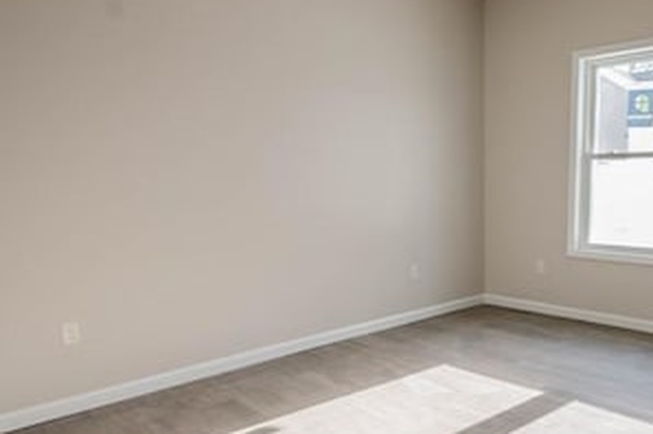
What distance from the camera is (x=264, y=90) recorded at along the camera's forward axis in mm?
3766

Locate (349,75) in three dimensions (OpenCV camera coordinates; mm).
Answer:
(231, -1020, 4164)

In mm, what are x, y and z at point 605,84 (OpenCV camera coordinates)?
(2303, -1092, 4138)

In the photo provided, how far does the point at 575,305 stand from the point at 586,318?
0.15 metres

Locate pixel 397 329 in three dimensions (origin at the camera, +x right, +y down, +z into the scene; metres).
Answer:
(0.62, 0.93, 4.36)

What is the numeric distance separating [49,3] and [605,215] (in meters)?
3.88

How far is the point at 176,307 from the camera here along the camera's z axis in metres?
3.48

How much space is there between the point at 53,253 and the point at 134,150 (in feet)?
2.20

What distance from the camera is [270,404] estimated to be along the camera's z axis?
3.05m

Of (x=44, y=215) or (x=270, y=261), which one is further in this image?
(x=270, y=261)

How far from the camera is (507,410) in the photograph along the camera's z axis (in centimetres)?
264

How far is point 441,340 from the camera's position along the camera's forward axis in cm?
397

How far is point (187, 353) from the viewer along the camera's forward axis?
3.53 m

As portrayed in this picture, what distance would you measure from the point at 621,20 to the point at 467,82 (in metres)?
1.42

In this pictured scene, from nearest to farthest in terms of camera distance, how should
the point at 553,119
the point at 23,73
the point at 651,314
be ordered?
the point at 23,73 < the point at 651,314 < the point at 553,119

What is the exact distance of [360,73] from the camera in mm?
4225

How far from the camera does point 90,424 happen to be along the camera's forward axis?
3.03 m

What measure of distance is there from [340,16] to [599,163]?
92.3 inches

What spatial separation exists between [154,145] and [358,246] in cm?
159

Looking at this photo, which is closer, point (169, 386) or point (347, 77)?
point (169, 386)

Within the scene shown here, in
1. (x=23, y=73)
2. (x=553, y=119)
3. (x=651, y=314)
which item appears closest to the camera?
(x=23, y=73)

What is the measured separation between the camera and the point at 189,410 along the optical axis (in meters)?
3.07

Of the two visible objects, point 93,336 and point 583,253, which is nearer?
point 93,336
